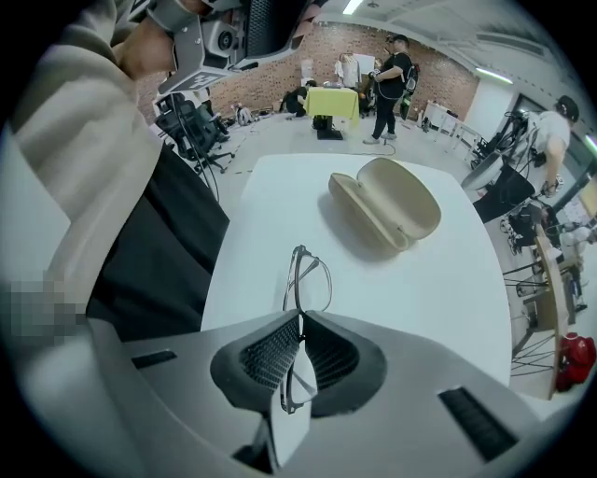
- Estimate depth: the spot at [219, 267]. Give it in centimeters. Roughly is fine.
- 20 centimetres.
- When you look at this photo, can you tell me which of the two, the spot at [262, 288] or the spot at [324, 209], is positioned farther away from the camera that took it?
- The spot at [324, 209].
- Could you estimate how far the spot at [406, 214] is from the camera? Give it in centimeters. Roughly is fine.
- 21 centimetres.
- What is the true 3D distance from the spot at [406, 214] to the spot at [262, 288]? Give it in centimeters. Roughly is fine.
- 27 centimetres.
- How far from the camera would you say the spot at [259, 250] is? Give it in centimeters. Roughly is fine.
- 21 centimetres.
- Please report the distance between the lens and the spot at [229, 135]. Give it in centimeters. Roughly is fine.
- 238 centimetres.
